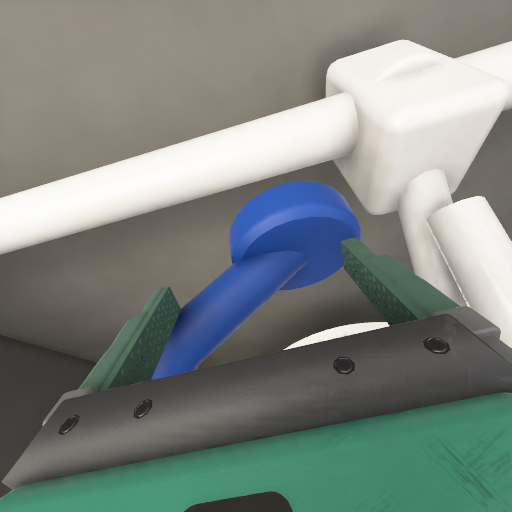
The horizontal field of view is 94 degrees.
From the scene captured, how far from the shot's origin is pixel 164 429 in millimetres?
52

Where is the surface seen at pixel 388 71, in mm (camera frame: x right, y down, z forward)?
(145, -202, 258)

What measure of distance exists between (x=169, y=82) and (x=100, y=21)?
9.4 cm

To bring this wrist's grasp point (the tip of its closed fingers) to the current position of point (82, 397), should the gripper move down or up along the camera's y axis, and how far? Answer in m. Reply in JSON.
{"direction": "down", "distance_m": 0.027}

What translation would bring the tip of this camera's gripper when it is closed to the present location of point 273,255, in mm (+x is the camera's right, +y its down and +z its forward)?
(13, -14, 19)

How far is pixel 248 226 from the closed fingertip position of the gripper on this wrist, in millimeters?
35

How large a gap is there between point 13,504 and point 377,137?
321 millimetres

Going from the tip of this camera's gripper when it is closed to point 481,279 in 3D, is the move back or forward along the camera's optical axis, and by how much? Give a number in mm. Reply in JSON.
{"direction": "forward", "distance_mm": 63}

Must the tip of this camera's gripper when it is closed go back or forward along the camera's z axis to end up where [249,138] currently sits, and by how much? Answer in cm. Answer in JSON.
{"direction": "forward", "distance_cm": 13.8}

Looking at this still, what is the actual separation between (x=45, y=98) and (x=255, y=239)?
0.424 metres

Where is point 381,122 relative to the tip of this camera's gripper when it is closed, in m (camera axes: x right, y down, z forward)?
(0.127, -0.149, 0.086)

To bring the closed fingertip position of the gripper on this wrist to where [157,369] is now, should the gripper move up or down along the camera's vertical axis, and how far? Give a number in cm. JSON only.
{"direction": "down", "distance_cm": 5.4}

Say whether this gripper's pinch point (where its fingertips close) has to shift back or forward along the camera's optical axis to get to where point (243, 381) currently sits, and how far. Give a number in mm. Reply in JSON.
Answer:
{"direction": "back", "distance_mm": 94}

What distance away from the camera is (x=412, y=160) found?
10.01 inches

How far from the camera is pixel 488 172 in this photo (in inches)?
23.66

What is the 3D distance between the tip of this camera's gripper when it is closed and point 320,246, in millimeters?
57

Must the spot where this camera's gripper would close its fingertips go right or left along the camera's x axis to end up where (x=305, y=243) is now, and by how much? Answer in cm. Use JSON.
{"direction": "right", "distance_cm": 3.6}

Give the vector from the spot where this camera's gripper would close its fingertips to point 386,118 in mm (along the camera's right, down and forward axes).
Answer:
(129, -150, 80)

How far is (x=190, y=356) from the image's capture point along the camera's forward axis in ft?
0.495

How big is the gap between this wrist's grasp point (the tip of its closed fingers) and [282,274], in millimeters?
28
